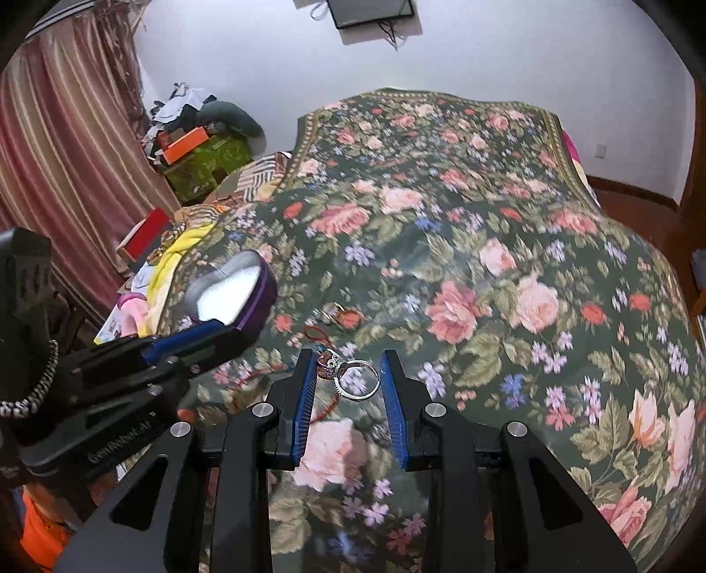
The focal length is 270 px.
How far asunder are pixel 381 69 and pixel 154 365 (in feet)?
4.885

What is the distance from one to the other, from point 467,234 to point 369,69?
1.342 meters

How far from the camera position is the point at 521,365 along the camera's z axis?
13.9 cm

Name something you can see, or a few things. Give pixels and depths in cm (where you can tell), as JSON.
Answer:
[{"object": "striped curtain", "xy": [65, 132]}, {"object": "silver stone-set ring", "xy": [358, 379]}, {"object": "tin", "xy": [233, 293], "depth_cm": 24.4}]

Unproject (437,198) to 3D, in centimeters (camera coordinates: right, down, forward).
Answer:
(9.4, -9.7, 28.3)

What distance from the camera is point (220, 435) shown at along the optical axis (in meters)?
0.066

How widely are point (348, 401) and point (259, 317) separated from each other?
0.365 ft

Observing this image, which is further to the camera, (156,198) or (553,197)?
(156,198)

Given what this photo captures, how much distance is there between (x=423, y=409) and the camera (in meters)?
0.077

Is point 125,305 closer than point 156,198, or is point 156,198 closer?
point 125,305

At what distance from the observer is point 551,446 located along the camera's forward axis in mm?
89

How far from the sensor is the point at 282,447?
65mm

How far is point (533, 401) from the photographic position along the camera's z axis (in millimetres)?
114

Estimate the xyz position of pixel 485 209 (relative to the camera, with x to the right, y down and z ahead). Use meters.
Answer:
(0.133, -0.078, 0.244)

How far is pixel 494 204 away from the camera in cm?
25.4

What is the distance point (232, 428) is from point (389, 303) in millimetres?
178

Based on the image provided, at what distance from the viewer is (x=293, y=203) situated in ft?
1.105

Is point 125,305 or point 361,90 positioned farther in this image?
point 361,90
